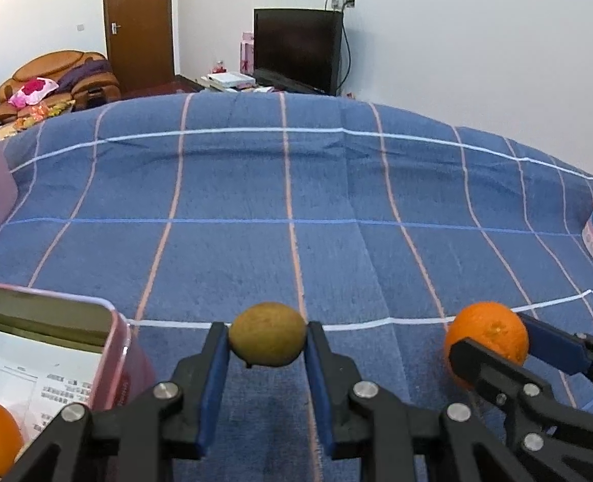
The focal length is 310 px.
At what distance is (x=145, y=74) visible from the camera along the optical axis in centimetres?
329.8

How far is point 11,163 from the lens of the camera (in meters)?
0.238

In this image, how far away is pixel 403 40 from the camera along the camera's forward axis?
1.096 meters

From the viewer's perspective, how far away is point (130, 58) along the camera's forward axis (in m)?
3.036

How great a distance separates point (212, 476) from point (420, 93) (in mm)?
1400

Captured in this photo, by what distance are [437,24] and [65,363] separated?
1.412 meters

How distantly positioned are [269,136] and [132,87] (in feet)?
13.584

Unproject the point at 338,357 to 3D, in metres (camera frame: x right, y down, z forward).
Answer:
(0.014, 0.037, 0.096)

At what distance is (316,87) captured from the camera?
4.784ft

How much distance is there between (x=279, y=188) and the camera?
0.248 meters

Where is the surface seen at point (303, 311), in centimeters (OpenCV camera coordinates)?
(0.4, 3.9, 16.9)

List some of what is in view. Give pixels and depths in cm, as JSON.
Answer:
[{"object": "small green-brown kiwi", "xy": [268, 333], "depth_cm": 10.5}, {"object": "open pink tin", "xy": [111, 343], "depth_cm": 9.3}]

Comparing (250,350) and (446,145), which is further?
(446,145)

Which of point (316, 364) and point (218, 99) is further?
point (218, 99)

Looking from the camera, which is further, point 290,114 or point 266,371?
point 290,114

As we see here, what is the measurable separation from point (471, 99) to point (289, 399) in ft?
4.067

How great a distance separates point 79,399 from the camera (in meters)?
0.109

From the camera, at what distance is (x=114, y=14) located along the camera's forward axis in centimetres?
253.7
